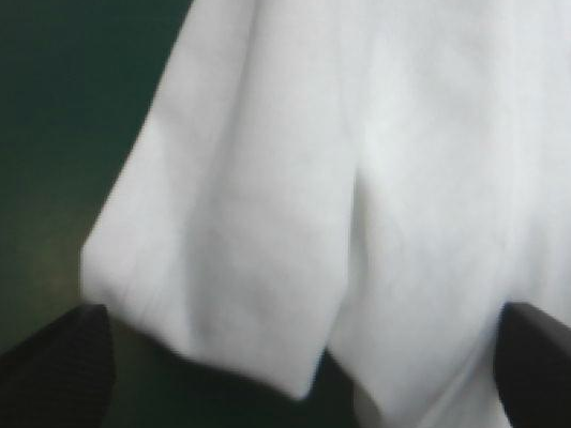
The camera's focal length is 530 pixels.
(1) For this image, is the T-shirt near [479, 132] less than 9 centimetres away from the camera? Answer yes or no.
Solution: No.
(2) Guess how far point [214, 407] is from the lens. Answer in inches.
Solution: 5.8 inches.
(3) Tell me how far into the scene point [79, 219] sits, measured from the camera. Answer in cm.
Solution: 14.1 centimetres.
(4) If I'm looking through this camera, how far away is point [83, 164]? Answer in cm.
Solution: 13.9 centimetres.
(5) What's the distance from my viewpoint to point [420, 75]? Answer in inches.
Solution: 5.1 inches.
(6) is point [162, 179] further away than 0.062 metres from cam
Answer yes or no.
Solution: Yes.
